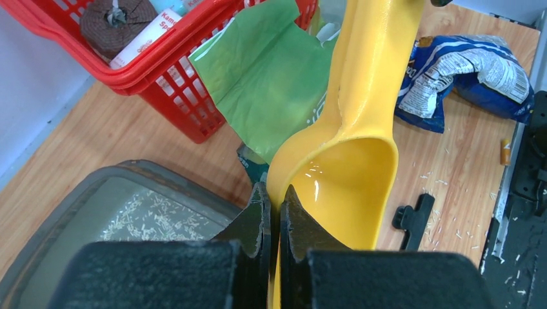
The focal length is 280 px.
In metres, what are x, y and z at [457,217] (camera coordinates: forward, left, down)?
(0.413, -0.267, 0.090)

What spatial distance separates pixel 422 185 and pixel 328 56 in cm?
28.8

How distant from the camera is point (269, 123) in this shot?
22.5 centimetres

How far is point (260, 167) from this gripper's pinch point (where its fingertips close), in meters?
0.183

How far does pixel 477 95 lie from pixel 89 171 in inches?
24.68

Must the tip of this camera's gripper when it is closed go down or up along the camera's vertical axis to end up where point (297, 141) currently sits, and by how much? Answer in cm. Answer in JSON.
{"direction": "up", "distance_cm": 2.4}

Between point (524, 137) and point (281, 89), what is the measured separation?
1.482 feet

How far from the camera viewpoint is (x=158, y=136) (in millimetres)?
474

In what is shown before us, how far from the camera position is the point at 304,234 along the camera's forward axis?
8.3cm

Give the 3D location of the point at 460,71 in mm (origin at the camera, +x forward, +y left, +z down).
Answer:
(371, -244, -116)

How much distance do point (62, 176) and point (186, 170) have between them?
20.6 centimetres

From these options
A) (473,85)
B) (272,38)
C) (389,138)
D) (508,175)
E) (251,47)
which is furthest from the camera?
(508,175)

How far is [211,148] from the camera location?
46.3 cm

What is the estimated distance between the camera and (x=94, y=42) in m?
0.400

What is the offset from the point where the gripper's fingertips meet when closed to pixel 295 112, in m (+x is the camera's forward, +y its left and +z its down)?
(0.087, -0.016, -0.055)

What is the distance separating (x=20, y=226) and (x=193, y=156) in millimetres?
283

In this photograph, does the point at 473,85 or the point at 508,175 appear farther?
the point at 508,175

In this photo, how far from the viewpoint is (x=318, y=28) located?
25.8 cm

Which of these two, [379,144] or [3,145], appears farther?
[3,145]

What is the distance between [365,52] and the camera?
0.311 ft

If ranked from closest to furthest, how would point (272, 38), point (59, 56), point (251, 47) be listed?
point (251, 47), point (272, 38), point (59, 56)

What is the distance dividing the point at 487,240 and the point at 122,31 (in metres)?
0.610

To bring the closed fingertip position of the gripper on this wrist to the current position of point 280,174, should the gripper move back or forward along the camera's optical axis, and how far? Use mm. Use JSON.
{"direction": "back", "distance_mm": 32}

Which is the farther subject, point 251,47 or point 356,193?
point 251,47

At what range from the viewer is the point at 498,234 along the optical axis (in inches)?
15.83

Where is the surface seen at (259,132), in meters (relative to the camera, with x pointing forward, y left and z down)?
(0.220, 0.015, -0.019)

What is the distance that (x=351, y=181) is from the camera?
15.0 cm
